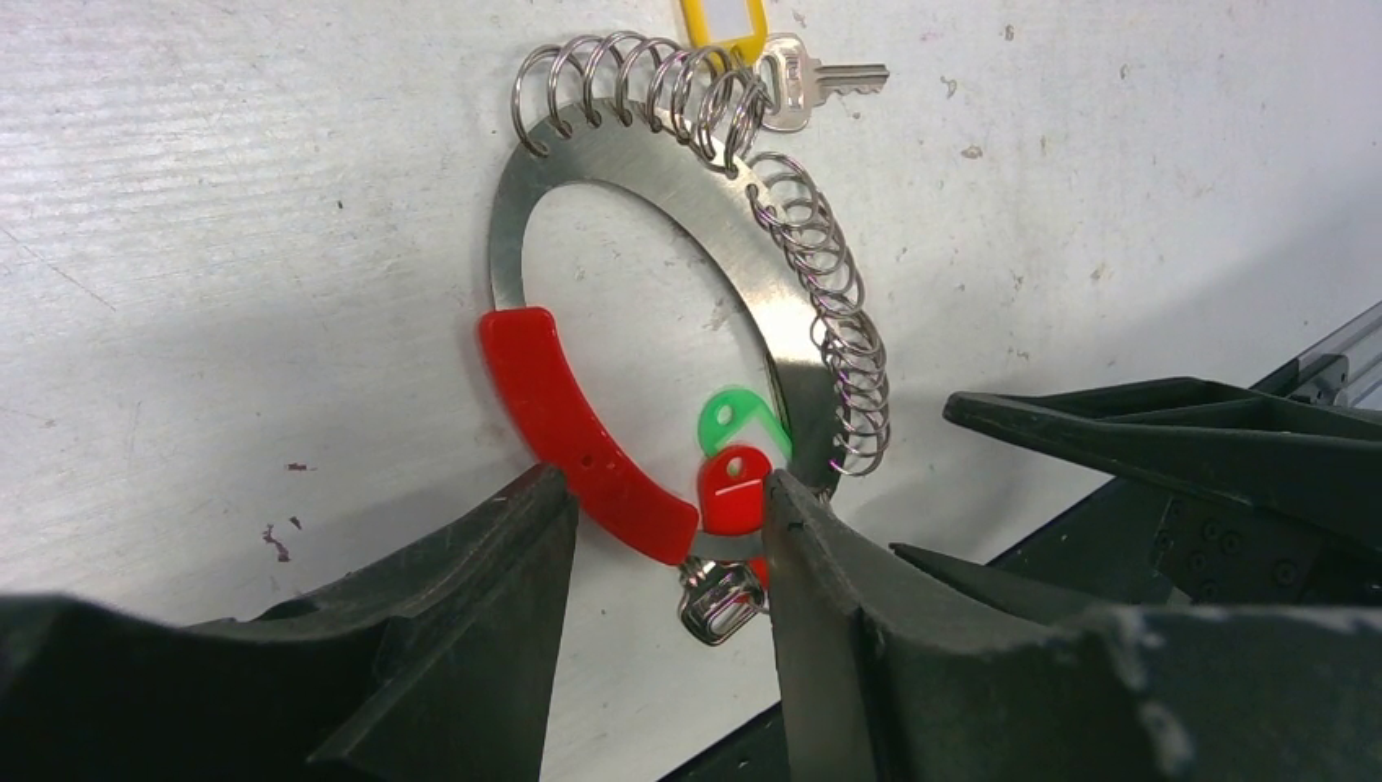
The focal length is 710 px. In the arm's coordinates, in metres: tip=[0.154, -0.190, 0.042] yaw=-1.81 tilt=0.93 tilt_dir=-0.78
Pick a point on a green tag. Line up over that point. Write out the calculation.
Green tag: pixel (735, 406)
Where the gripper would land: (599, 454)
Error right in the picture ~ 0.044 m
Error up in the picture ~ 0.008 m
Picture right, in the arm's axes = (cos(yaw), sin(yaw)) = (cos(-1.81), sin(-1.81)) = (-0.237, -0.972)
Picture up, in the arm's axes = (-sin(yaw), cos(yaw)) = (0.972, -0.237)
Move = error right * picture right + error up * picture up = 0.044 * (-0.237, -0.972) + 0.008 * (0.972, -0.237) = (-0.003, -0.045) m
Target = tip + move = (0.154, -0.190) + (-0.003, -0.045) = (0.151, -0.235) m
Distance to move = sqrt((-0.003)**2 + (-0.045)**2) = 0.045 m
Lined up before the move (within 0.02 m)? 0.045 >= 0.02, so no
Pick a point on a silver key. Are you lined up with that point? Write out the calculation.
Silver key: pixel (804, 80)
Where the gripper would land: (599, 454)
Error right in the picture ~ 0.065 m
Error up in the picture ~ 0.099 m
Picture right, in the arm's axes = (cos(yaw), sin(yaw)) = (cos(-1.81), sin(-1.81)) = (-0.237, -0.972)
Picture up, in the arm's axes = (-sin(yaw), cos(yaw)) = (0.972, -0.237)
Move = error right * picture right + error up * picture up = 0.065 * (-0.237, -0.972) + 0.099 * (0.972, -0.237) = (0.081, -0.087) m
Target = tip + move = (0.154, -0.190) + (0.081, -0.087) = (0.235, -0.277) m
Distance to move = sqrt(0.081**2 + (-0.087)**2) = 0.119 m
Lined up (within 0.02 m)? 0.119 >= 0.02, so no
